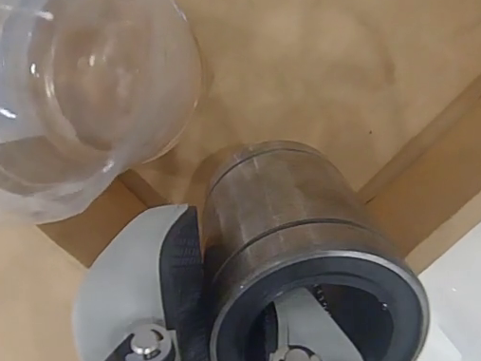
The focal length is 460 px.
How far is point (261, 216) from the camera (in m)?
0.123
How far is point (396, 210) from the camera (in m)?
0.169
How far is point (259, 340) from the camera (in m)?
0.118
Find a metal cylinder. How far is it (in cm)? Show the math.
Location: (284, 223)
Edges: (208, 279), (407, 265)
Apparent size = √((407 - 208)² + (279 - 265)²) = 199 px
True size ≈ 5.0 cm
Distance from the camera = focal length × true size / apparent size = 460 × 5.0 / 199 = 11.6 cm
